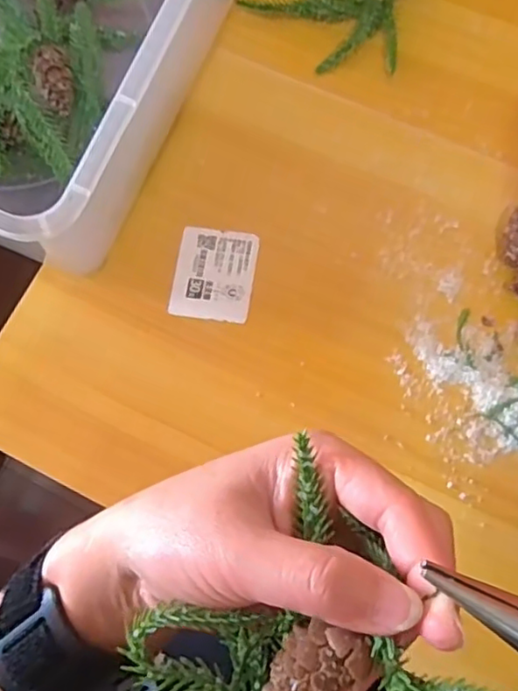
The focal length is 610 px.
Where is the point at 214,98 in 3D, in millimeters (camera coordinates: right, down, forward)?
(-29, -162, 418)

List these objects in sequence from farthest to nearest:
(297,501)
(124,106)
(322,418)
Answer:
(322,418), (124,106), (297,501)

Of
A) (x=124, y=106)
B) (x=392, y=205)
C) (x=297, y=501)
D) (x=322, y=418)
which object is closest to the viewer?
(x=297, y=501)

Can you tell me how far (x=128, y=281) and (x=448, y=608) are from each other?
287 millimetres

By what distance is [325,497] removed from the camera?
0.188m

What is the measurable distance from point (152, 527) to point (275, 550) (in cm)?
4.5

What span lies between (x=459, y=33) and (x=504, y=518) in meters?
0.314

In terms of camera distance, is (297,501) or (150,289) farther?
(150,289)

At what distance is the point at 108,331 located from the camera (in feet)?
1.235

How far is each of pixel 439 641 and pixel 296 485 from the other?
0.060m

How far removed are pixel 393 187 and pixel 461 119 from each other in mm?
66

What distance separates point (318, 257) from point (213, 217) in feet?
0.237

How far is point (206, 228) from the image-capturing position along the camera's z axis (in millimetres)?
397

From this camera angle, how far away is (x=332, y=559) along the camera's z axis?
0.163m

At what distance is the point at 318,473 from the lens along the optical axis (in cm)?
18.9

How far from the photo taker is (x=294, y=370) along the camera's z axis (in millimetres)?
362

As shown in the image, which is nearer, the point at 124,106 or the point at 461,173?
the point at 124,106

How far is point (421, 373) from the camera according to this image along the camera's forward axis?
355 millimetres

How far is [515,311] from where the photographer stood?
0.361 m

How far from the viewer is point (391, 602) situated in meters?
0.159

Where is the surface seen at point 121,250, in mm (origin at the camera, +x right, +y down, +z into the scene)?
(-86, -59, 394)

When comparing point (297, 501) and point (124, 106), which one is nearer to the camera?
point (297, 501)

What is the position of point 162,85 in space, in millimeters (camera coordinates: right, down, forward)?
(-62, -167, 410)
